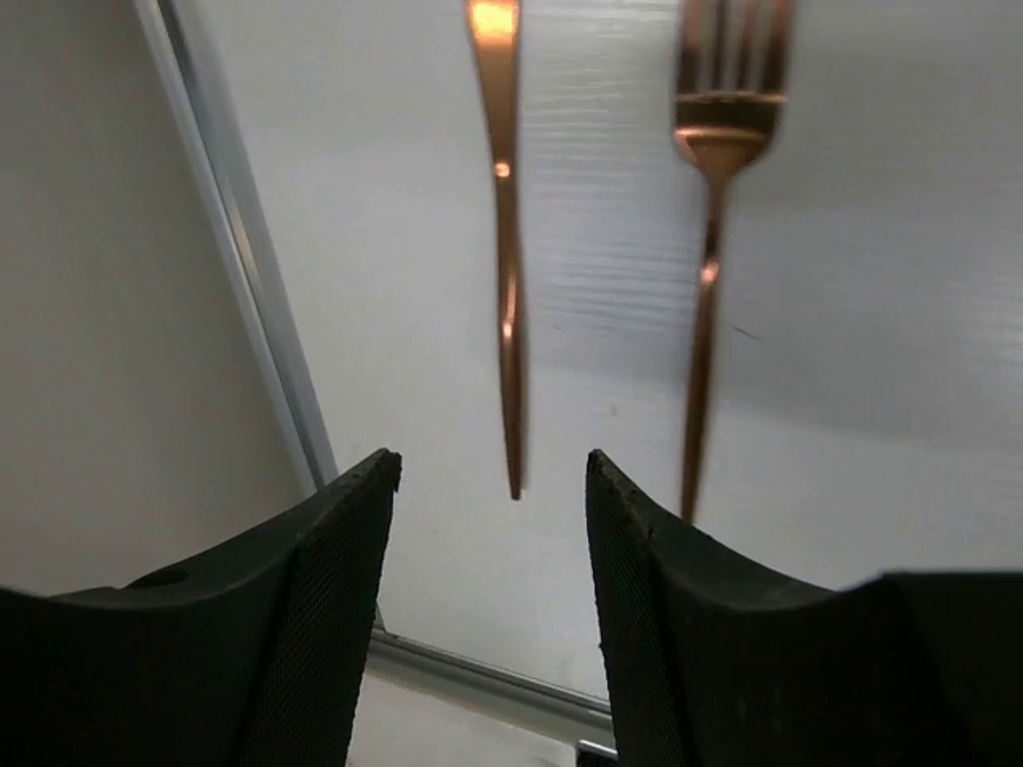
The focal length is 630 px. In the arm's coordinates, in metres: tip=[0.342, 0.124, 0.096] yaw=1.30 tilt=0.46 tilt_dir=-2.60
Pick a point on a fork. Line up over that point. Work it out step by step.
Fork: at (729, 87)
Spot straight below the gripper: (576, 316)
Offset right in the picture: about 0.038 m
Offset up in the picture: about 0.074 m
Picture right, in the arm's axes = (cos(yaw), sin(yaw)) = (cos(1.30), sin(1.30)) = (0.267, 0.964)
Picture up, in the arm's axes = (-sin(yaw), cos(yaw)) = (-0.964, 0.267)
Move = offset right * picture right + offset up * picture up = 0.038 * (0.267, 0.964) + 0.074 * (-0.964, 0.267) = (-0.061, 0.056) m
New position = tip + move = (0.342, 0.124) + (-0.061, 0.056) = (0.281, 0.180) m
Distance to move = sqrt((-0.061)^2 + 0.056^2) = 0.083 m
Lined up before moving (within 0.02 m)? 0.083 >= 0.02, so no
